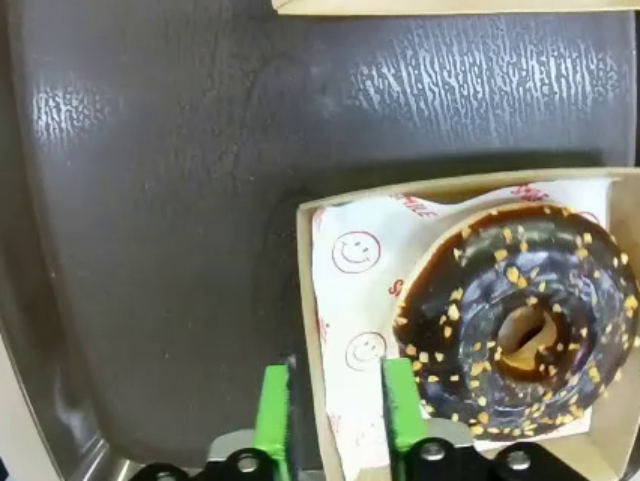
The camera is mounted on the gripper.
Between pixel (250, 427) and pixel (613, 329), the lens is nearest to pixel (613, 329).
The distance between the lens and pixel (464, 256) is 0.175 metres.
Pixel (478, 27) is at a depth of 0.180 metres.
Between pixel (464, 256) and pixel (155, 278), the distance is 0.127 metres.
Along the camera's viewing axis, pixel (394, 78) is 0.189 metres out.
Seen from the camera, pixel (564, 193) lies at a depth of 0.186 metres.
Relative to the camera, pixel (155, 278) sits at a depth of 0.222 metres.
